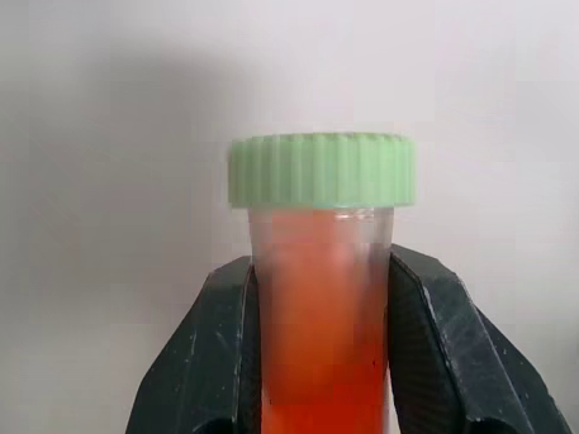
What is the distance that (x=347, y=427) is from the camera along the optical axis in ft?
0.280

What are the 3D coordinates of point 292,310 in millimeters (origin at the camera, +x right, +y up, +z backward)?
(0, -16, -84)

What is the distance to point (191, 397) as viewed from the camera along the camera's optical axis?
6.2cm

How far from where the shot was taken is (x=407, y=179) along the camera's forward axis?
8.4cm

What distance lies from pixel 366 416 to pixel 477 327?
0.029 m

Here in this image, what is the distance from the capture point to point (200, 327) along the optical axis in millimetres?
72

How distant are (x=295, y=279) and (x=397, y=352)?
0.068 feet

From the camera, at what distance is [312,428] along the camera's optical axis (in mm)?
85

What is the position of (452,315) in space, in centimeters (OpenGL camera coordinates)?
(2.3, -1.4, -7.1)

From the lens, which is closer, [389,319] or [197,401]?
[197,401]

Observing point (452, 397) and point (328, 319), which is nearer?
point (452, 397)

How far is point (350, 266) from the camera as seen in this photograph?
0.272 ft

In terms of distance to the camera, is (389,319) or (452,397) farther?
(389,319)

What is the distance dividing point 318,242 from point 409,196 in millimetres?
18

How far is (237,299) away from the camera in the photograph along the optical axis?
0.078m

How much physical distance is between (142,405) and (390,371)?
45 millimetres

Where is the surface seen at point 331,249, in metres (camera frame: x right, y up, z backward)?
(0.007, -0.005, -0.082)

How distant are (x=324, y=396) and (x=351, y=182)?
0.120 ft

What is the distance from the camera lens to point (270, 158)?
0.080 metres

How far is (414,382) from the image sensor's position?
0.241ft
